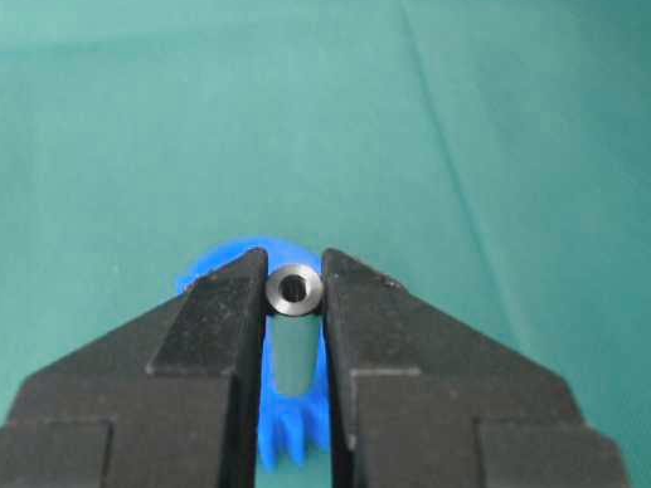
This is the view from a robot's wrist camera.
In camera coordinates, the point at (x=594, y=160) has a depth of 32.1 centimetres.
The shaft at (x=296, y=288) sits 14.4 centimetres from the camera.
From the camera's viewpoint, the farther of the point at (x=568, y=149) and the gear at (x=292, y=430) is the point at (x=568, y=149).
